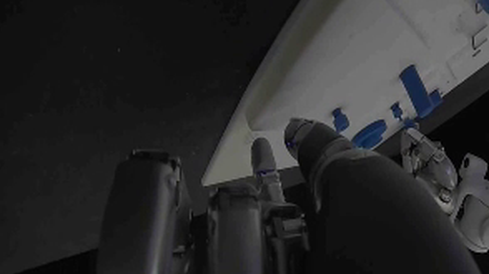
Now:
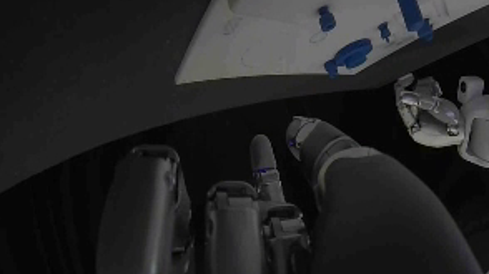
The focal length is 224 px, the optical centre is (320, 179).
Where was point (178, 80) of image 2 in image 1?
[205, 182]
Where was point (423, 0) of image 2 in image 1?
[429, 77]
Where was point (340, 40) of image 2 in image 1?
[354, 130]
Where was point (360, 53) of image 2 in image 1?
[375, 135]
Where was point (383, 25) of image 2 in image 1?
[395, 105]
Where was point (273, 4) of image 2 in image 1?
[289, 117]
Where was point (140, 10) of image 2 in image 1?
[167, 130]
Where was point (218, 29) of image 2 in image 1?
[240, 140]
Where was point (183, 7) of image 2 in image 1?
[206, 125]
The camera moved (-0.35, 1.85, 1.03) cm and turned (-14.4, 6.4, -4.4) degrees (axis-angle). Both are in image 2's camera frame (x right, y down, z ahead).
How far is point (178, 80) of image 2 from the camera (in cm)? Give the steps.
Same point in image 1: (205, 182)
Lens distortion: too large to triangulate
Estimated depth ≈ 18.4 cm
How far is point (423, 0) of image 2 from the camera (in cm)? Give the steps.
Same point in image 1: (429, 77)
Lens distortion: too large to triangulate
Estimated depth ≈ 22.7 cm
